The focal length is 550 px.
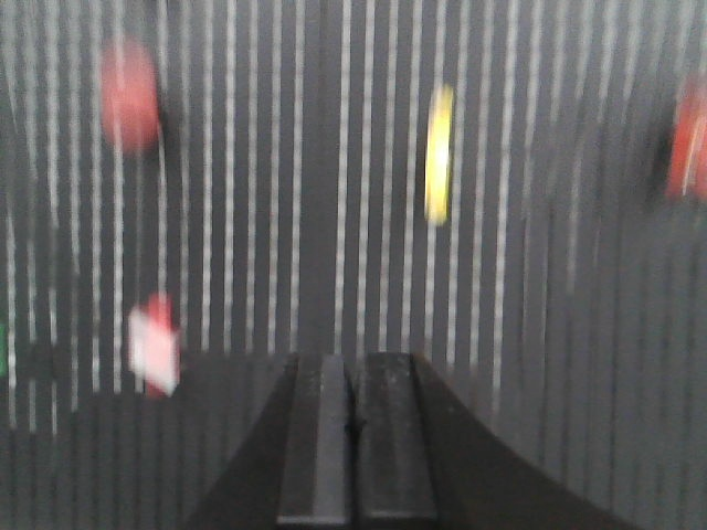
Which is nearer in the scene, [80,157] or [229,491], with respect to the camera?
[229,491]

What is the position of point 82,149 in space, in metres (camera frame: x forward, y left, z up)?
(0.395, 0.194, 0.071)

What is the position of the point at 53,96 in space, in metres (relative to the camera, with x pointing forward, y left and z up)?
(0.394, 0.214, 0.109)

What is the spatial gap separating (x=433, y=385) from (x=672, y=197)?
1.128ft

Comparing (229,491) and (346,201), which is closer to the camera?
(229,491)

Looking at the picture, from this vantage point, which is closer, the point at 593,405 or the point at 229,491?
the point at 229,491

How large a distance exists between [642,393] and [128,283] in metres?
0.368

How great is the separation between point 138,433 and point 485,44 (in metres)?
0.370

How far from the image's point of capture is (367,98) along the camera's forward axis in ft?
1.256

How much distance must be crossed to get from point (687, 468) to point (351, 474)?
0.398m

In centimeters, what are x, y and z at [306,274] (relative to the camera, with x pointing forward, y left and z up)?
(38.8, 3.3, -1.9)

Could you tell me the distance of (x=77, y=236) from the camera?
398mm

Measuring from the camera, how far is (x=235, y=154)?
1.276ft

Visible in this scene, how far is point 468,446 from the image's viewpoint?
0.254 feet

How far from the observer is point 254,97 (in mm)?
387

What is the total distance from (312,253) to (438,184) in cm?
10.0

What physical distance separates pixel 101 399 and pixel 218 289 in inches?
4.66

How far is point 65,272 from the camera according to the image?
39.9cm

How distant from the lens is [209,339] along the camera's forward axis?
394 millimetres

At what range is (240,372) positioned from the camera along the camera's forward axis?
1.291ft

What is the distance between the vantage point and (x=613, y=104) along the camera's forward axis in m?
0.372
